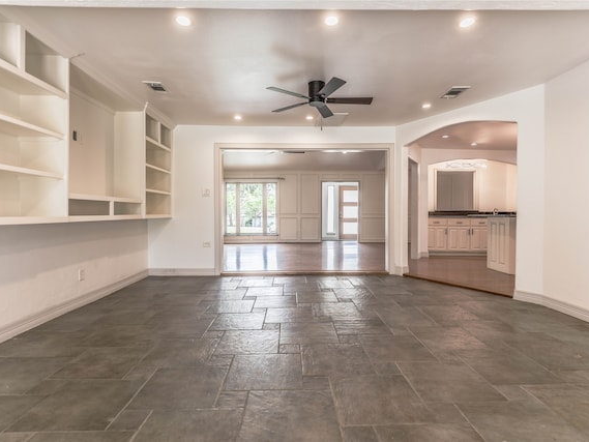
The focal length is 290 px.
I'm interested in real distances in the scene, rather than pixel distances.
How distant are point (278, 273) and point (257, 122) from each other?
8.21 ft

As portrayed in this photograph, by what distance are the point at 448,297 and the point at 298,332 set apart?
84.9 inches

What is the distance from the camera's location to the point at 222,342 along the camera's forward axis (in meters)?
2.33

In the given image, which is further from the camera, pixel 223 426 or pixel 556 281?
pixel 556 281

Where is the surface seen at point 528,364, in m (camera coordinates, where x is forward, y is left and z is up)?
(1.96, -1.60, -0.98)

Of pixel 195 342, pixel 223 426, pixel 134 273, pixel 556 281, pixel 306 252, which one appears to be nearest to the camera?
pixel 223 426

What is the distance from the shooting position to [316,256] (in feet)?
22.5

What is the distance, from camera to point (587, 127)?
9.16 ft

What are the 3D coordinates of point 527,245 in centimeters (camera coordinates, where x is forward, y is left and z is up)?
(342, -277, -30)

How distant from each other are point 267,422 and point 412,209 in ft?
20.4

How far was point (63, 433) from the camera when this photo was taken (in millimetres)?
1359

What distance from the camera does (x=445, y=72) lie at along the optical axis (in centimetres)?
295

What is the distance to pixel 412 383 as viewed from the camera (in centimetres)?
175

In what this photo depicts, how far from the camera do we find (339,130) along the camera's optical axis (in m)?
4.87

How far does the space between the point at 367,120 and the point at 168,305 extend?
3844 millimetres

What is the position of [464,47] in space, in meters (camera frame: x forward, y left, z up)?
(2.46, -1.46, 1.49)

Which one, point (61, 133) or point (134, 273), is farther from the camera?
point (134, 273)

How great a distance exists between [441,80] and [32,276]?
4508 millimetres

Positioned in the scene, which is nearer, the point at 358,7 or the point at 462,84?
the point at 358,7

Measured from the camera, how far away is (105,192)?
146 inches

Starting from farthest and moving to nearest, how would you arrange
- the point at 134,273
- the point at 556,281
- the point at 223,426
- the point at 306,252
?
the point at 306,252 → the point at 134,273 → the point at 556,281 → the point at 223,426

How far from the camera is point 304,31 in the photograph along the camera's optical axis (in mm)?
2236

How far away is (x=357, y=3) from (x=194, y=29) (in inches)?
52.2
